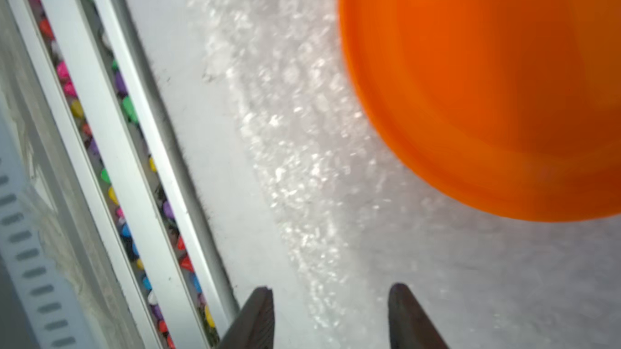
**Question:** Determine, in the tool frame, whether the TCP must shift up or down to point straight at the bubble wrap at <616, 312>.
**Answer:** Move the gripper down.

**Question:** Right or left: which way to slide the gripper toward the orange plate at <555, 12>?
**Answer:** Right, no doubt.

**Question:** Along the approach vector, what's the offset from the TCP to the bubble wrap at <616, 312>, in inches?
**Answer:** About 1.0 in along the axis.

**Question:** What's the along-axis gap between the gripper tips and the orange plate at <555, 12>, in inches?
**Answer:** 2.7 in from the fingertips.

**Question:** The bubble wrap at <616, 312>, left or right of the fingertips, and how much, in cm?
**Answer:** For the bubble wrap at <616, 312>: 12.7 cm right.

